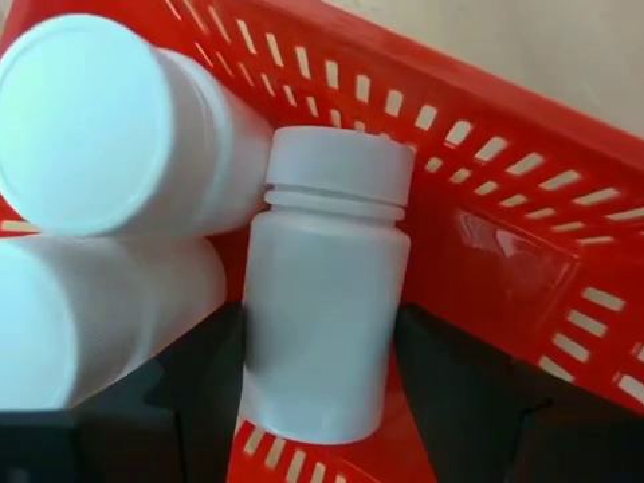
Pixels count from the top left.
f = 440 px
**If this image loads line by line from the bottom up, which of the bottle at [329, 247] or the round cap at [350, 163] appears on screen first?
[A] the bottle
[B] the round cap**
A

**To tow the red basket at [506, 273] closer to the centre of the photo, which side of it should the rope be tied to, right or left?
[A] right
[B] left**
B

